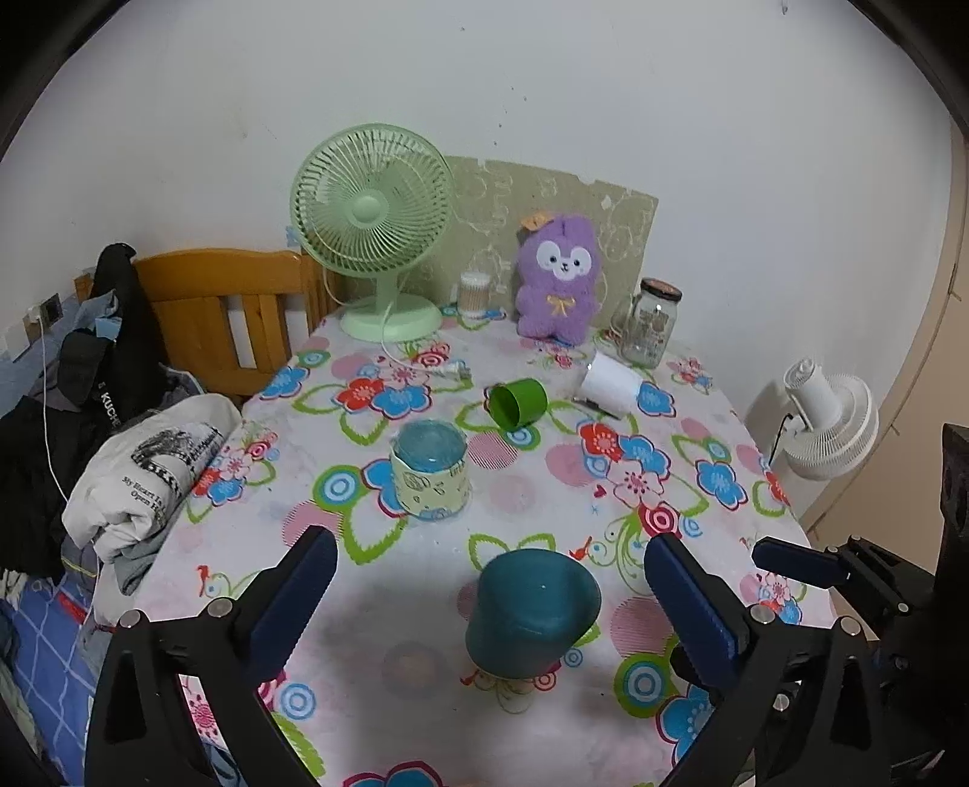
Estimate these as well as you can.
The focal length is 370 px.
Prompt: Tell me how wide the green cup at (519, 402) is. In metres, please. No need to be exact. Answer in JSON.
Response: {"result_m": 0.05}

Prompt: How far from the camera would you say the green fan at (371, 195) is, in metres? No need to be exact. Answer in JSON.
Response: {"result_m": 0.38}

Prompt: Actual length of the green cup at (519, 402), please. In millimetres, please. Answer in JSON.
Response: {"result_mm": 70}

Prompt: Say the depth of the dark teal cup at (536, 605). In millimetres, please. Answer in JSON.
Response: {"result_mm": 163}

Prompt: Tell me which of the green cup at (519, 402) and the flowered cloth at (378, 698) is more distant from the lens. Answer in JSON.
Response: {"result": "green cup"}

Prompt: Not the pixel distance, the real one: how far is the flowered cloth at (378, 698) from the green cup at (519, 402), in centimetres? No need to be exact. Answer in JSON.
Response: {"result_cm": 31}

